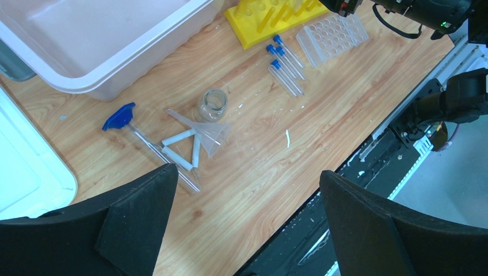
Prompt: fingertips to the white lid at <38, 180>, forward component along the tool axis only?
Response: 9 centimeters.

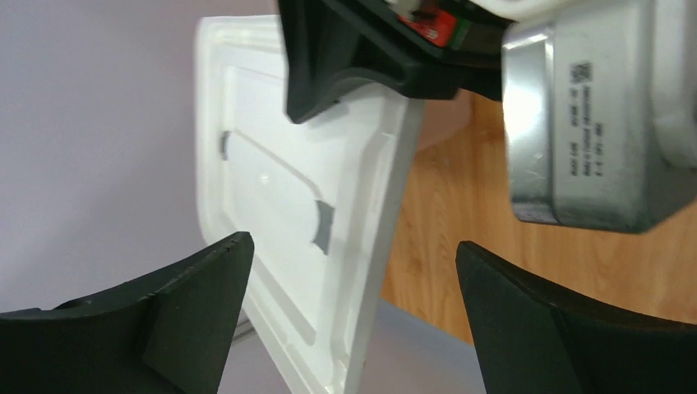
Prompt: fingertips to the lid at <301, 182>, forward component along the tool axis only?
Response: 6 centimeters.

